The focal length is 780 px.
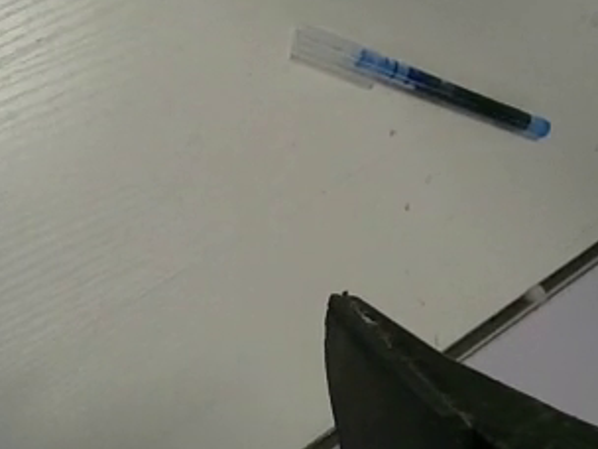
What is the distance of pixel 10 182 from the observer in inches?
11.24

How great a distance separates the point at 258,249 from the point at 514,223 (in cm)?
13.9

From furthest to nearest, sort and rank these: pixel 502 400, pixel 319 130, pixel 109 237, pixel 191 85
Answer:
1. pixel 319 130
2. pixel 191 85
3. pixel 109 237
4. pixel 502 400

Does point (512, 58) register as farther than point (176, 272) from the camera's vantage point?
Yes

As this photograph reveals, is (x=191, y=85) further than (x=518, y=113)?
No

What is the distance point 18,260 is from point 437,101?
0.694ft

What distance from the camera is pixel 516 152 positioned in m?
0.406

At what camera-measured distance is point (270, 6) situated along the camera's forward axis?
0.344 metres

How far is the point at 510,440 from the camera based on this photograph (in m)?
0.083

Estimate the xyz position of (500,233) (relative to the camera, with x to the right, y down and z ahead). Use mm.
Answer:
(96, 4, 398)

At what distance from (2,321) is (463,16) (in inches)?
10.30

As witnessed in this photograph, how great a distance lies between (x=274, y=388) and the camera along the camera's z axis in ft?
1.099

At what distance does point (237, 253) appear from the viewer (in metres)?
0.330

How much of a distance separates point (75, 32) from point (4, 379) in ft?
0.459

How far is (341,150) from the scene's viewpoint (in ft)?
1.172

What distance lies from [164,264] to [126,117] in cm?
6.2

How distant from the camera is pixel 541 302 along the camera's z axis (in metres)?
0.408

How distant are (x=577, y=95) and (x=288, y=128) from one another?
0.556 feet

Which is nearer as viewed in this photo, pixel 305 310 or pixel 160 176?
pixel 160 176

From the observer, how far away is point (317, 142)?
0.352m

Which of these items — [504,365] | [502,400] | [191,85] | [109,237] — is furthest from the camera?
[504,365]

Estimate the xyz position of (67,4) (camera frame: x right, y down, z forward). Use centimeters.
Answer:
(-9.3, -8.9, 30.0)

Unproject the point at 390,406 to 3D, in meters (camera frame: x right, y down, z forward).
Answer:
(0.012, 0.025, 0.109)
